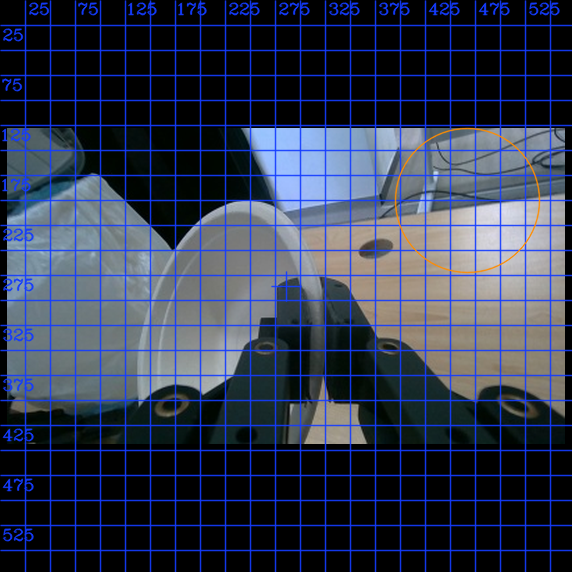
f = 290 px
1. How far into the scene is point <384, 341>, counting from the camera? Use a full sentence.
Measured from the camera, point <384, 341> is 7.4 cm away.
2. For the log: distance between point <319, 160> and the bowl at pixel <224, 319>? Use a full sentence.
As the crow flies, point <319, 160> to the bowl at pixel <224, 319> is 174.8 cm.
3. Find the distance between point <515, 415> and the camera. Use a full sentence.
Along the camera's viewing axis, point <515, 415> is 5.2 cm out.
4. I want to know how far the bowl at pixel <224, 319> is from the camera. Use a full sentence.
The bowl at pixel <224, 319> lies at roughly 20.4 cm from the camera.
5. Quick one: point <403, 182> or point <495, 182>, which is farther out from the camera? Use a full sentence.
From the camera's viewpoint, the farther of point <495, 182> and point <403, 182> is point <403, 182>.
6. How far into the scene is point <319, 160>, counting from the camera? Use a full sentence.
The camera is separated from point <319, 160> by 174.3 cm.
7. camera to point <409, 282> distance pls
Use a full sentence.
The distance between the lens and point <409, 282> is 34.4 cm.
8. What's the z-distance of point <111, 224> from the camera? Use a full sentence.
The camera's distance to point <111, 224> comes out to 30.8 cm.
